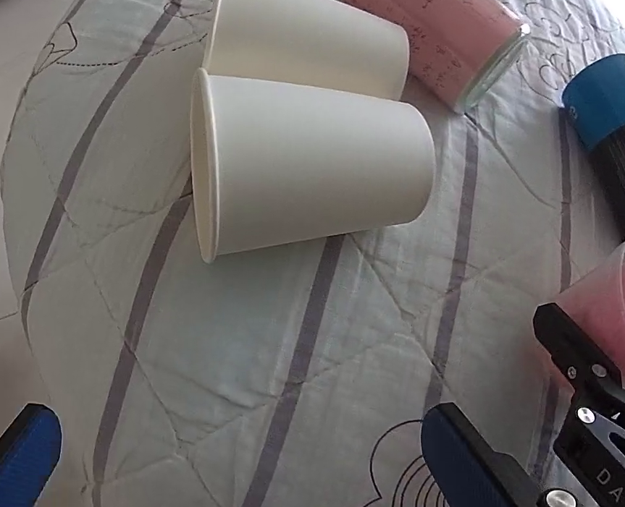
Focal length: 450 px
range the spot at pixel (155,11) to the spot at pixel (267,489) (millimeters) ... 268
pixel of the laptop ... can't see any laptop
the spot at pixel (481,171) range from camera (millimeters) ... 228
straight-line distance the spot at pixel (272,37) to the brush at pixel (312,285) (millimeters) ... not in the image
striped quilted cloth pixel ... (248,369)
